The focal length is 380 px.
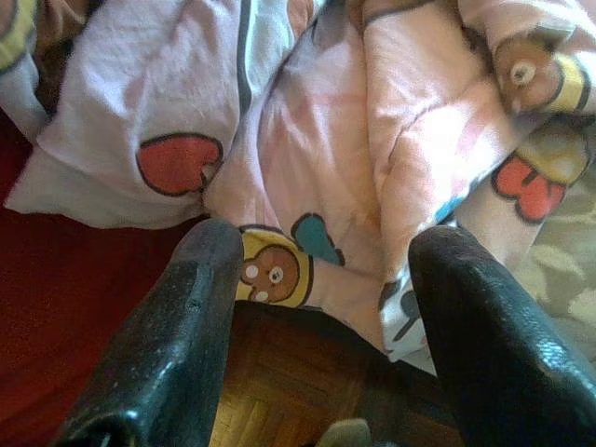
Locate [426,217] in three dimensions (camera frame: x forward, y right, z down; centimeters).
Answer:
(20.4, 7.1, -0.4)

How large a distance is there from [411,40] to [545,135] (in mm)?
113

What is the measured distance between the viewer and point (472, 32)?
25.6 cm

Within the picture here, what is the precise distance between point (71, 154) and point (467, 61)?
0.879 feet

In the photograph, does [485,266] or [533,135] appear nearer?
[485,266]

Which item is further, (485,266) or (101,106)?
(101,106)

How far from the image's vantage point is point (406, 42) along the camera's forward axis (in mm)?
269

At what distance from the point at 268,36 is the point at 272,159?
8.7 centimetres

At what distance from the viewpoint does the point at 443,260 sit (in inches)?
3.25

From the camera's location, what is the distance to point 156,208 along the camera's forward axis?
0.28 m

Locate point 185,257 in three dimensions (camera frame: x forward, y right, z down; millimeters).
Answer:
(78, -23, 7)

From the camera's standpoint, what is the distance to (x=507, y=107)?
9.15 inches

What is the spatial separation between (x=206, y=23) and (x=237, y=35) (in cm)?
2.1

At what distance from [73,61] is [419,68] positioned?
0.739 ft

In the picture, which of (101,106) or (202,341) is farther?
(101,106)

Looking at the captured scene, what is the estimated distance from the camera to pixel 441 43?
0.859 ft

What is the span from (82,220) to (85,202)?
0.79 inches

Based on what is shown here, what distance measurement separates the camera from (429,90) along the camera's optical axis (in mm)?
248

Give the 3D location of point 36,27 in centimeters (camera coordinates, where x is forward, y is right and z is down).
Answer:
(21.5, -14.9, -11.4)

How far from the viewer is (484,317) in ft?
0.21

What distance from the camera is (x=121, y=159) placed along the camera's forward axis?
242 millimetres
